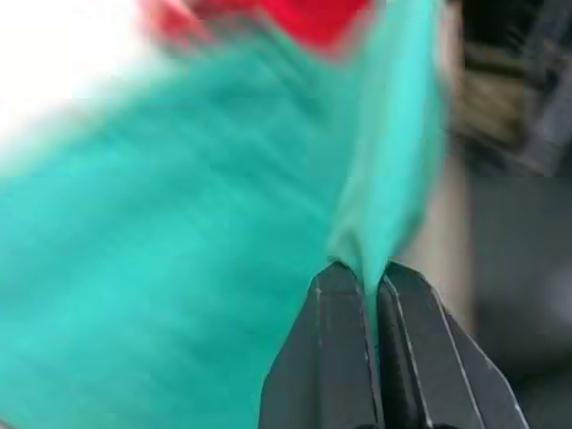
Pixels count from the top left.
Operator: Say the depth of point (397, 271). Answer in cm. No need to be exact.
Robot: 8
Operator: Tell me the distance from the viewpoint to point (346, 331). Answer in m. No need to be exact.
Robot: 0.07
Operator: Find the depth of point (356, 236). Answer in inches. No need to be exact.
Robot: 4
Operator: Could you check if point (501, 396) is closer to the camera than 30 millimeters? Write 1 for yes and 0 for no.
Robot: 0
